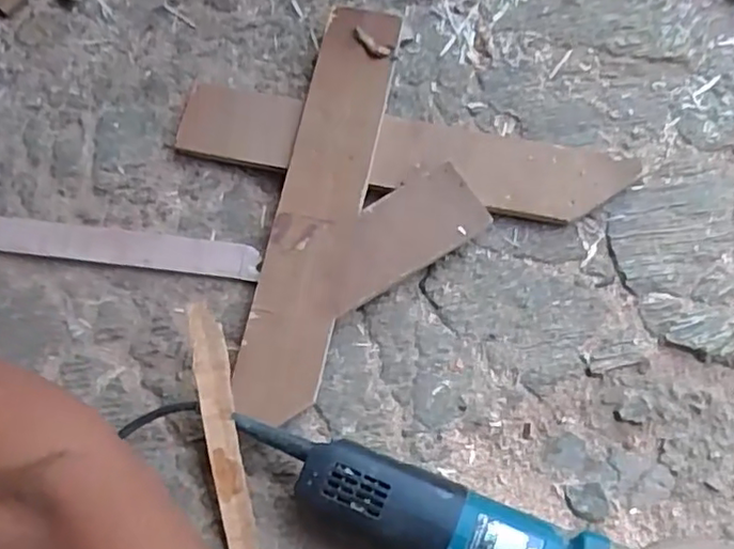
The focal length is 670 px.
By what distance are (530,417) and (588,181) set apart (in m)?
0.19

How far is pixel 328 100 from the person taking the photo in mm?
545

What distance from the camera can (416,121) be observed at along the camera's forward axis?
0.56 m

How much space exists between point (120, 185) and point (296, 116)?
153 millimetres

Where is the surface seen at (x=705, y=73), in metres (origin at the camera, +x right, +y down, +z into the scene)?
(0.280, -0.165, 0.580)

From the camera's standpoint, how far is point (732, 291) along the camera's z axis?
507 millimetres

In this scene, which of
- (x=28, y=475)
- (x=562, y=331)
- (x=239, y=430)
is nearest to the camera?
(x=28, y=475)

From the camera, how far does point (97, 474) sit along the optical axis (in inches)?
11.50

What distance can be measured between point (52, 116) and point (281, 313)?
27.0cm

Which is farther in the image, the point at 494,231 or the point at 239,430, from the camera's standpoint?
the point at 494,231

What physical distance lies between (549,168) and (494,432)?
0.21 metres

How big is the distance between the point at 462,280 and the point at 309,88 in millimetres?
201

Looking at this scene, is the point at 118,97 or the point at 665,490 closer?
the point at 665,490

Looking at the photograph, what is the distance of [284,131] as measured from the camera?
546mm

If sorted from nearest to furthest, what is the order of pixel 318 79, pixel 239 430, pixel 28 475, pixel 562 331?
pixel 28 475
pixel 239 430
pixel 562 331
pixel 318 79

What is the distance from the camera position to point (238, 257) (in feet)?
1.71

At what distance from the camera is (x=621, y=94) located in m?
0.57

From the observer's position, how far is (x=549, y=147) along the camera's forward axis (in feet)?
1.78

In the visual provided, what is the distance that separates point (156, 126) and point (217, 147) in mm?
61

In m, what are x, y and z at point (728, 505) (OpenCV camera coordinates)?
(0.254, 0.164, 0.462)

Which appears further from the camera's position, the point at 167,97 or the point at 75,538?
the point at 167,97

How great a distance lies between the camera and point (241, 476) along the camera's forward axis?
1.439ft

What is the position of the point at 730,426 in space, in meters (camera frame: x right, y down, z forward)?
(0.262, 0.111, 0.480)
